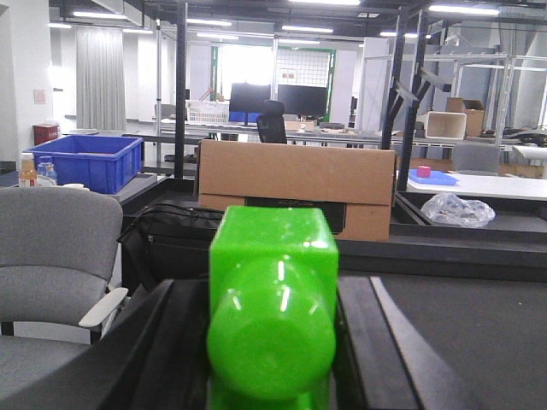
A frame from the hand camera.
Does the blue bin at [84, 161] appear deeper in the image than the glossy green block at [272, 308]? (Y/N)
Y.
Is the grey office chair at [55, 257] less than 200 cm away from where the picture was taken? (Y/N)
Y.
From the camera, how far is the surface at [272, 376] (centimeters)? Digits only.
8.1
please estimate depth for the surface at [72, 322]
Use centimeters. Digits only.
121.1
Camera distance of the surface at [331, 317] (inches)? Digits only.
3.4
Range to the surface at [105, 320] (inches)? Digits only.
41.0
